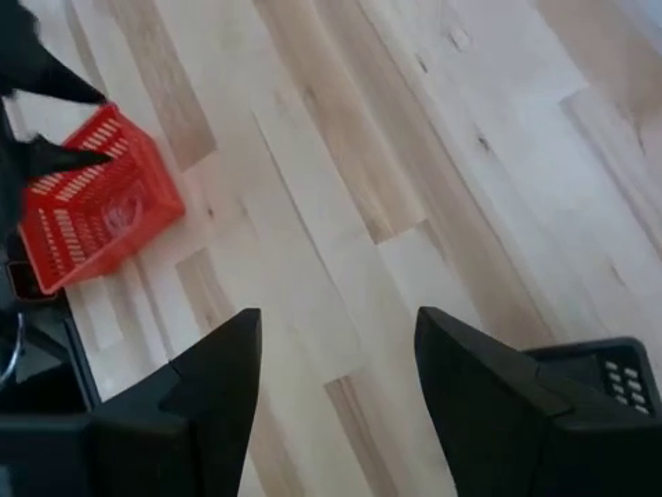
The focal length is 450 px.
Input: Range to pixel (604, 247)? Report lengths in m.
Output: 0.304 m
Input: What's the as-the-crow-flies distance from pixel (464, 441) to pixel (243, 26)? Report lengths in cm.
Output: 41.2 cm
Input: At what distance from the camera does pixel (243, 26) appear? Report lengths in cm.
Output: 40.4 cm
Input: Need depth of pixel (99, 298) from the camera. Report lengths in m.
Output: 0.440 m
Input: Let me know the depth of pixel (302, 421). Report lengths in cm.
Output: 36.5 cm
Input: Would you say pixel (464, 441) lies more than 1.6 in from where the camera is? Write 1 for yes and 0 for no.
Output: 1
